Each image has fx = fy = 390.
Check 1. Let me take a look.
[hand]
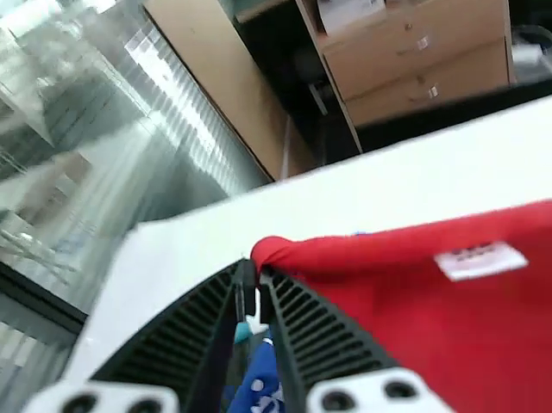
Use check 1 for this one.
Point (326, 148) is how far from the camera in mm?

The range from the camera to point (326, 148) is 1993 mm.

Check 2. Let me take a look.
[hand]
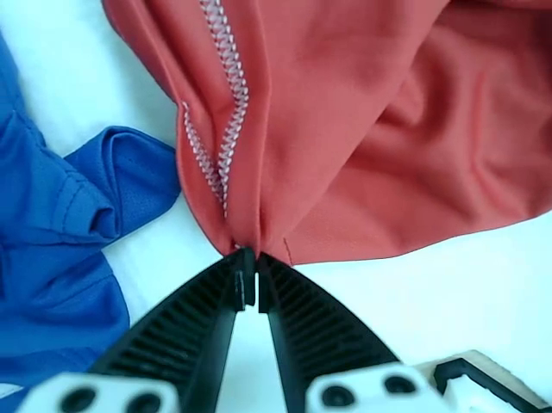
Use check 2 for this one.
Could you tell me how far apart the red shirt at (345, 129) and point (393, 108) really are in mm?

The estimated distance from point (393, 108) to the red shirt at (345, 129) is 21 mm.

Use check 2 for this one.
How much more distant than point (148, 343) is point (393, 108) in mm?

Point (393, 108) is farther from the camera than point (148, 343) by 64 mm.

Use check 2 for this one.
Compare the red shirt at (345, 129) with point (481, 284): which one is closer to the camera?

Weighing the red shirt at (345, 129) against point (481, 284) for camera distance, the nearer is the red shirt at (345, 129).

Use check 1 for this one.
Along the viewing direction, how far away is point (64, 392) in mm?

Relative to the camera, point (64, 392) sits at a depth of 71 mm.

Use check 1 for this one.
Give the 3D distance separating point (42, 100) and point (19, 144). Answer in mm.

The real-world distance between point (42, 100) and point (19, 144) is approximately 114 mm.

